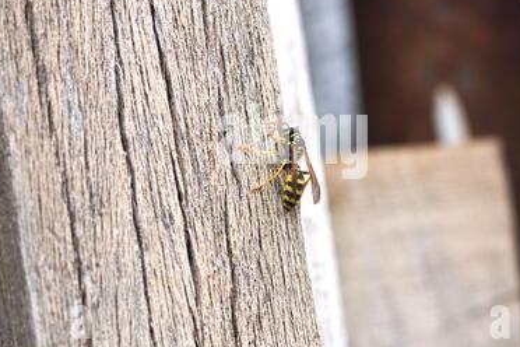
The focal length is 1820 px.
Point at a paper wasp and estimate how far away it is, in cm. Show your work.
Position in the image: (291, 167)
Opposite edges: (283, 125), (298, 202)
Size in pixels = sqrt((298 - 283)^2 + (202 - 125)^2) = 78 px
True size: about 1.4 cm
Depth = focal length * true size / size in pixels = 1820 * 1.4 / 78 = 32.7 cm
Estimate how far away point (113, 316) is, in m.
0.294
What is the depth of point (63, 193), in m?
0.292
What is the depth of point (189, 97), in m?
0.302
